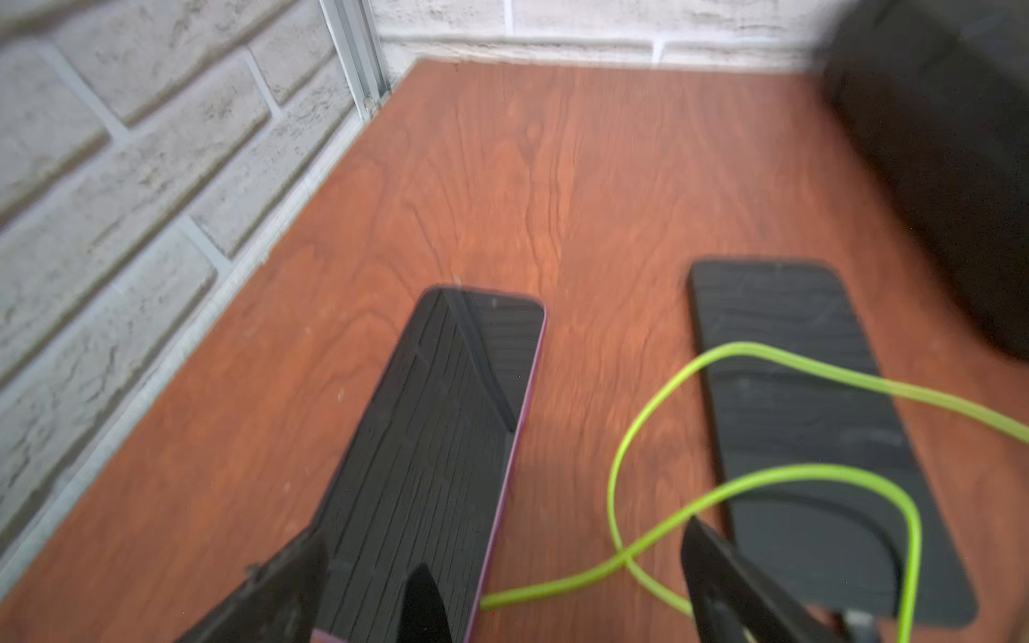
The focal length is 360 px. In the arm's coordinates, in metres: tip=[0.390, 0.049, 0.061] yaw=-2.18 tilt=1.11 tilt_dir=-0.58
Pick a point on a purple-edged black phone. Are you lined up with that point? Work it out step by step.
Purple-edged black phone: pixel (445, 445)
Going straight down, the gripper lands at: (516, 561)
Gap right in the picture ~ -0.030 m
Gap up in the picture ~ 0.041 m
Picture right, in the arm's axes = (cos(yaw), sin(yaw)) = (cos(-2.18), sin(-2.18)) = (-0.572, -0.820)
Picture up, in the arm's axes = (-sin(yaw), cos(yaw)) = (0.820, -0.572)
Move = gap right * picture right + gap up * picture up = -0.030 * (-0.572, -0.820) + 0.041 * (0.820, -0.572) = (0.051, 0.001) m
Goal = tip + move = (0.390, 0.049) + (0.051, 0.001) = (0.441, 0.050) m
Distance to move = sqrt(0.051**2 + 0.001**2) = 0.051 m
Lined up (within 0.02 m)? 0.051 >= 0.02, so no
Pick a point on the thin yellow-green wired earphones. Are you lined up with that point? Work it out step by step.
Thin yellow-green wired earphones: pixel (807, 472)
Going straight down, the gripper lands at: (516, 561)
Gap right in the picture ~ 0.115 m
Gap up in the picture ~ 0.027 m
Picture right, in the arm's axes = (cos(yaw), sin(yaw)) = (cos(-2.18), sin(-2.18)) = (-0.572, -0.820)
Picture up, in the arm's axes = (-sin(yaw), cos(yaw)) = (0.820, -0.572)
Move = gap right * picture right + gap up * picture up = 0.115 * (-0.572, -0.820) + 0.027 * (0.820, -0.572) = (-0.044, -0.110) m
Goal = tip + move = (0.390, 0.049) + (-0.044, -0.110) = (0.346, -0.061) m
Distance to move = sqrt((-0.044)**2 + (-0.110)**2) = 0.118 m
Lined up (within 0.02 m)? 0.118 >= 0.02, so no
